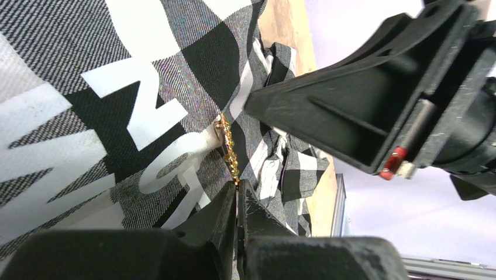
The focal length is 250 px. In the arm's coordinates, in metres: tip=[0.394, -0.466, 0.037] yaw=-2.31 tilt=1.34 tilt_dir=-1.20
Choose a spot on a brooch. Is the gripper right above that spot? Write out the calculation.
Brooch: at (228, 145)
Spot straight below the gripper: (210, 185)
Offset right in the picture ≈ -0.006 m, after correcting for the viewing angle (in raw pixels, the point is right of the landing spot)
Offset up in the picture ≈ 0.023 m
Picture right, in the arm's axes = (cos(yaw), sin(yaw)) = (cos(-2.31), sin(-2.31)) = (-0.674, -0.739)
Picture up, in the arm's axes = (-sin(yaw), cos(yaw)) = (0.739, -0.674)
Move = offset right · picture right + offset up · picture up = -0.006 · (-0.674, -0.739) + 0.023 · (0.739, -0.674) = (0.021, -0.011) m
New position = tip + move = (0.394, -0.466) + (0.021, -0.011) = (0.415, -0.477) m
Length of the move = √(0.021² + (-0.011)²) = 0.024 m
Lined up (within 0.02 m)? 0.024 ≥ 0.02, so no
